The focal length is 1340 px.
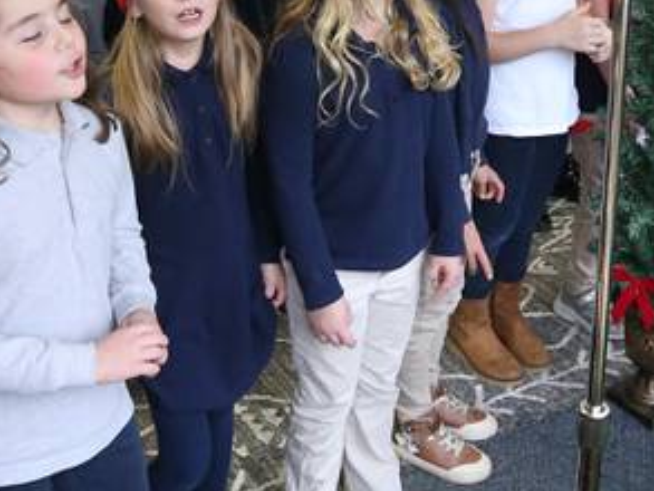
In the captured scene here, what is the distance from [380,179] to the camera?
7.64 feet

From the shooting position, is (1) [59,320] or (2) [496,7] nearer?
(1) [59,320]

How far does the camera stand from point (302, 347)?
240 centimetres

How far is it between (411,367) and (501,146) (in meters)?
0.55

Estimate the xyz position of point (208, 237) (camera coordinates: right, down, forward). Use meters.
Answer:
(-0.19, -0.01, 2.13)

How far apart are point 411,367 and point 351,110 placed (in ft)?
2.64

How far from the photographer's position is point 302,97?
87.4 inches

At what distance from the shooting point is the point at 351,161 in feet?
7.57

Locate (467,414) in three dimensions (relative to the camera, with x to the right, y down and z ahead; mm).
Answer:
(317, 384, 3102)

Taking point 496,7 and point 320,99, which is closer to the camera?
point 320,99

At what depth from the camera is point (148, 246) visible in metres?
2.13

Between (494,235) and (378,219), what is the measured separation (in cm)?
84

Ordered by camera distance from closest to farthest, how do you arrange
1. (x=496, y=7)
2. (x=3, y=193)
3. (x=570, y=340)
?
(x=3, y=193) → (x=496, y=7) → (x=570, y=340)

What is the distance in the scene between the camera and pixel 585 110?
3640 millimetres

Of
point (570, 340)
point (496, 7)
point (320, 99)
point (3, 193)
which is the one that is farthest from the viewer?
point (570, 340)

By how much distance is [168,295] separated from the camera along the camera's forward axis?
2.14 metres

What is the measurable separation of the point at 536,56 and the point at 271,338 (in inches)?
42.7

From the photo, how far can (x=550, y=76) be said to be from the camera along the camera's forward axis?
120 inches

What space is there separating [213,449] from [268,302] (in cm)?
28

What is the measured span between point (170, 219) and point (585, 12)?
1298mm

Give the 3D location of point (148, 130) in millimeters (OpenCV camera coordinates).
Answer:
(-275, -177, 2057)

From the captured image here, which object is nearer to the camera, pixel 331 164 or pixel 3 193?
pixel 3 193

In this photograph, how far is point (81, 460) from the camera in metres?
1.90
